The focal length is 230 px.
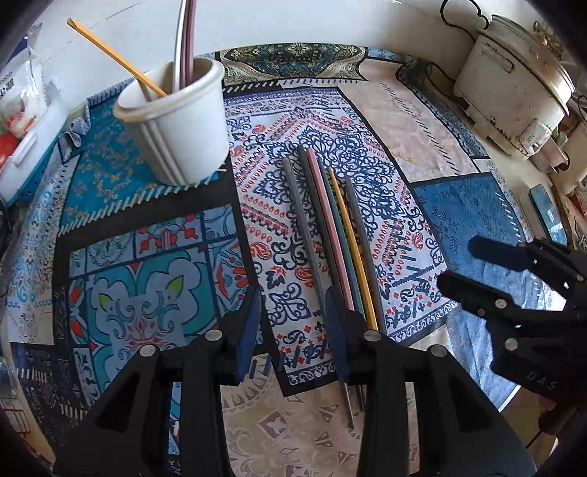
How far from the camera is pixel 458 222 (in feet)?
0.658

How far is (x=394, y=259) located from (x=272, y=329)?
0.375 ft

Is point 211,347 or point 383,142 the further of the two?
point 383,142

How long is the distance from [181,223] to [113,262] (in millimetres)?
76

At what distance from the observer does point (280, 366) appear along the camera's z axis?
13.7 cm

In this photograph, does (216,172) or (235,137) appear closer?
(216,172)

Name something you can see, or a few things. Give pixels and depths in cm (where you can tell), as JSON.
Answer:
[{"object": "white cup", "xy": [183, 121], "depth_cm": 12.9}, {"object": "worn white rice cooker", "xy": [513, 80]}]

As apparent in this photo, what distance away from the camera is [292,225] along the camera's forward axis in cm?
18.2

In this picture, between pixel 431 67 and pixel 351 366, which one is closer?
pixel 351 366

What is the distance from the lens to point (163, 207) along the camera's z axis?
0.590 feet

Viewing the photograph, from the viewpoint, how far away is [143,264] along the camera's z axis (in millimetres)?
157

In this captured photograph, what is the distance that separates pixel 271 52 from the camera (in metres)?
0.253

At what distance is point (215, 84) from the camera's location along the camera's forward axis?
12.7 centimetres

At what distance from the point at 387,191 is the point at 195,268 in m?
0.187

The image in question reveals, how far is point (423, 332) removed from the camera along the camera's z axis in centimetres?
15.2

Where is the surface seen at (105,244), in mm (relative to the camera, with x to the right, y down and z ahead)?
(-178, 8, 158)

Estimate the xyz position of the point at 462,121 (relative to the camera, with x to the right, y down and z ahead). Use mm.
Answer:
(335, -228, 311)

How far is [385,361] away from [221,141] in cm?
19.8
